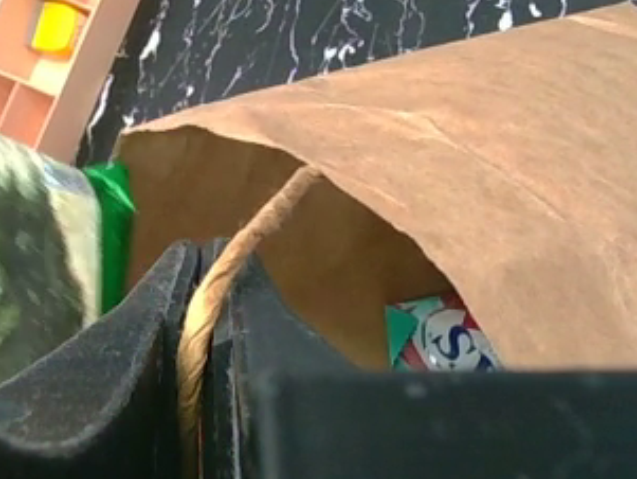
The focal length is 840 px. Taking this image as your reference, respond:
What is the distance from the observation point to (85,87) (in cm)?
68.7

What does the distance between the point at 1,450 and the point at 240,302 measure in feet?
0.24

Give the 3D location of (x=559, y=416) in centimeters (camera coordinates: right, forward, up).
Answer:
(1.0, 3.5, -0.7)

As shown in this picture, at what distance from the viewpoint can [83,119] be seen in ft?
2.28

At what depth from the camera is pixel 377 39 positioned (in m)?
0.59

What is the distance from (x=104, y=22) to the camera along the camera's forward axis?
0.69m

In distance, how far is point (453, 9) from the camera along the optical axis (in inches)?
22.42

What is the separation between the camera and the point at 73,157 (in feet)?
2.28

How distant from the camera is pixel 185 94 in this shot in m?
0.66

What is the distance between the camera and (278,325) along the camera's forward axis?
0.327 feet

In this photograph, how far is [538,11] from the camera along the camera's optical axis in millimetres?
540

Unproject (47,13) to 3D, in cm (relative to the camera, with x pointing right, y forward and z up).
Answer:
(-23.2, 68.3, 19.3)

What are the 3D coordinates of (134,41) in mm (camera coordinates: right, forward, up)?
(-159, 700, 171)
